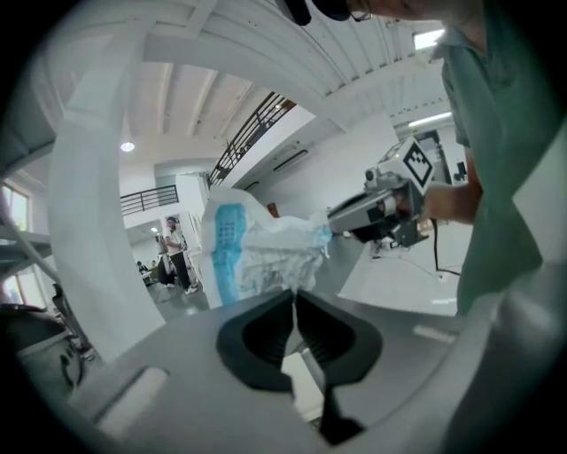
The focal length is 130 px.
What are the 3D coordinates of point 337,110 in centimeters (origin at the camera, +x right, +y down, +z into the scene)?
(93.5, -221.7, 202.0)

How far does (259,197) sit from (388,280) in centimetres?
509.4

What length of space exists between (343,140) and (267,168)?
2.573 meters

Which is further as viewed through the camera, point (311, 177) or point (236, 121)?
point (236, 121)

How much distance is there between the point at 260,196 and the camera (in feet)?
17.639

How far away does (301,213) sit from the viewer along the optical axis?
14.534ft

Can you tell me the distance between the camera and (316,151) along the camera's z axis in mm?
3490

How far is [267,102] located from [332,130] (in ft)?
6.114

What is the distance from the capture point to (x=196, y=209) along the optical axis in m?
2.609

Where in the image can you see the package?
[258,252]

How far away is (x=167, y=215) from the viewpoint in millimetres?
4360

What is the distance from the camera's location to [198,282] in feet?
9.561

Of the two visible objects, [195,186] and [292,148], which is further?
[292,148]

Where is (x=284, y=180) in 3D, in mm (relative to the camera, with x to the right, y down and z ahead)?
(-126, -1542, 4452)

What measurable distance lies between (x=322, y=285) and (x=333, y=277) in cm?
20.4

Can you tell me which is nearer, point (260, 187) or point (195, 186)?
point (195, 186)

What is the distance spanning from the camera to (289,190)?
446.1cm

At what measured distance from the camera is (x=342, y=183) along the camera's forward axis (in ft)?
10.968
